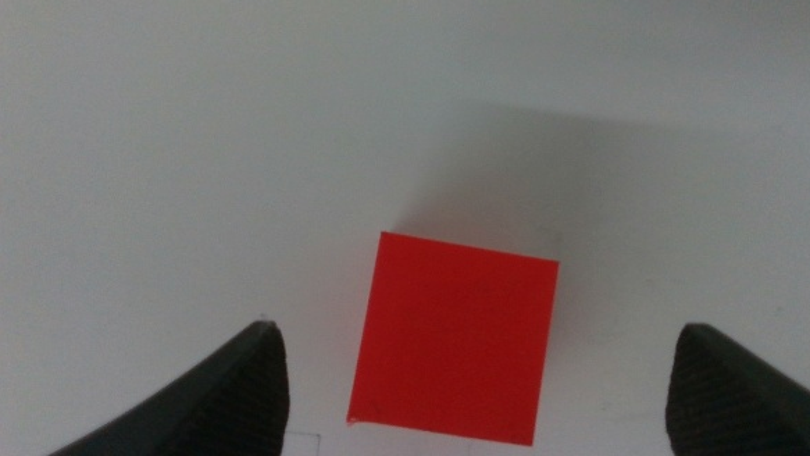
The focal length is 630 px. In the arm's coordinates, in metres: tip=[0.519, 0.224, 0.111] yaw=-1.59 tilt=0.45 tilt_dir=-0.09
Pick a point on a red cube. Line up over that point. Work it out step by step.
Red cube: pixel (453, 337)
Going straight down, the gripper lands at: (460, 340)
Gap right in the image ≈ -0.002 m
Gap up in the image ≈ 0.001 m
Image right, in the arm's axes = (cos(yaw), sin(yaw)) = (cos(-1.59), sin(-1.59)) = (-0.019, -1.000)
Image up, in the arm's axes = (-sin(yaw), cos(yaw)) = (1.000, -0.019)
Move = gap right * image right + gap up * image up = -0.002 * (-0.019, -1.000) + 0.001 * (1.000, -0.019) = (0.001, 0.002) m
Target = tip + move = (0.519, 0.224) + (0.001, 0.002) = (0.520, 0.226) m
Distance to move = sqrt(0.001^2 + 0.002^2) = 0.002 m
Lined up before the move (within 0.02 m)? 0.002 < 0.02, so yes
